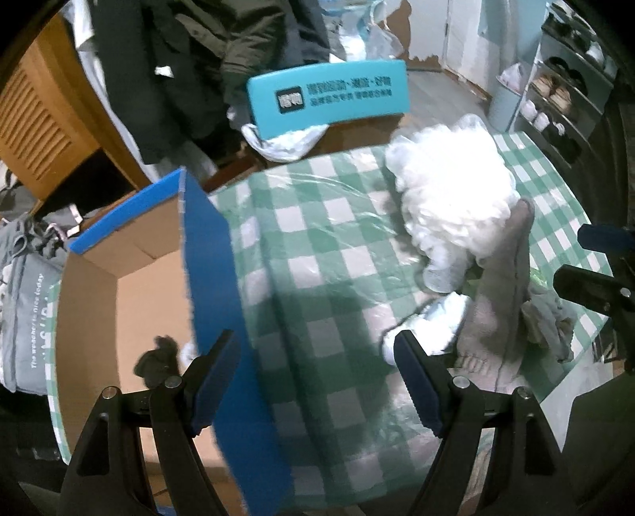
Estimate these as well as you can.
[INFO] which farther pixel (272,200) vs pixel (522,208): pixel (272,200)
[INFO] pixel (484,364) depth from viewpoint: 0.136 meters
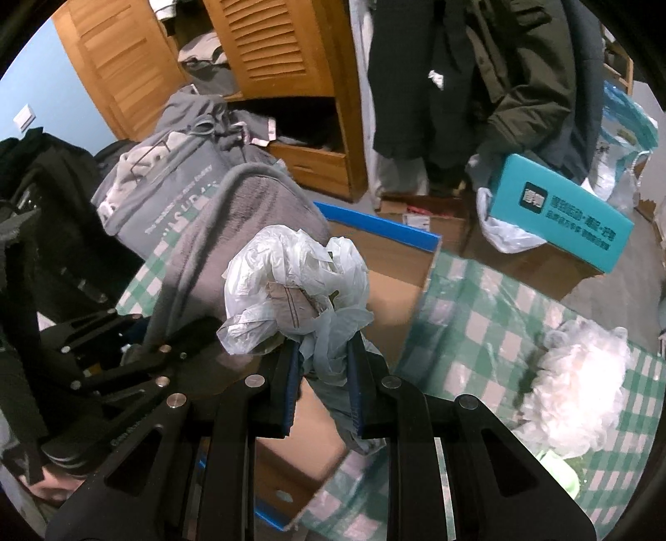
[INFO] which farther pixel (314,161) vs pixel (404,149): pixel (314,161)
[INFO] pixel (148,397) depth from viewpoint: 0.085 meters
